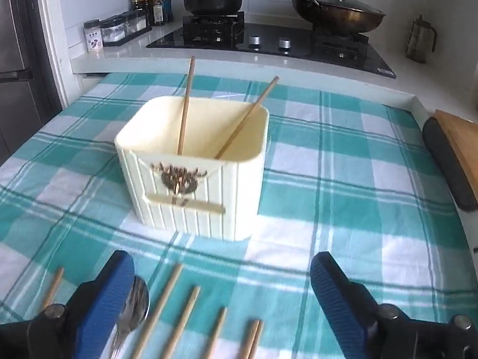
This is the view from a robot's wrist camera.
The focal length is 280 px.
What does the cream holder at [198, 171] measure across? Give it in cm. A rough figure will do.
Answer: 15 centimetres.
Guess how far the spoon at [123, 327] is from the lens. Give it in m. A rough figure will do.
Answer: 0.25 metres.
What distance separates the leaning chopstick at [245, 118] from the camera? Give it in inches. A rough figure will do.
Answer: 14 inches.
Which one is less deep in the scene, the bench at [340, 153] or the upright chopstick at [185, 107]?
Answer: The upright chopstick.
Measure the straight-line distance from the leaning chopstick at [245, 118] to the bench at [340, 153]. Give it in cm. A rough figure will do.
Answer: 22 centimetres.
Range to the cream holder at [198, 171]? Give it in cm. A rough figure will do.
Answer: 28 centimetres.
